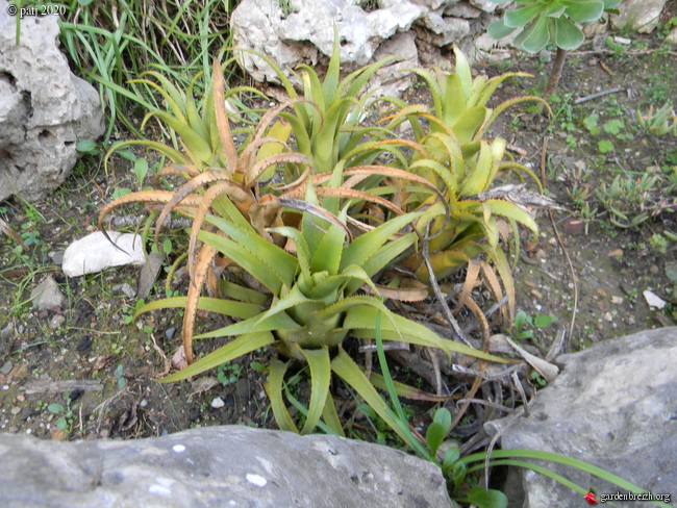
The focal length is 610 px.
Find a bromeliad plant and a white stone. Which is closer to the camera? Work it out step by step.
Bromeliad plant: pixel (309, 302), depth ≈ 57.8 cm
White stone: pixel (102, 253), depth ≈ 78.4 cm
Comparison: 57.8 < 78.4
Answer: bromeliad plant
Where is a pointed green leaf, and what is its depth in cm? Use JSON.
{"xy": [406, 333], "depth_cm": 59.6}
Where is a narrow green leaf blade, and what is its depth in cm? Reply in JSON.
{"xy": [223, 355], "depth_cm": 60.8}
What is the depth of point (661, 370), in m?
0.61
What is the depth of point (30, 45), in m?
0.81
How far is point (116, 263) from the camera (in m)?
0.79
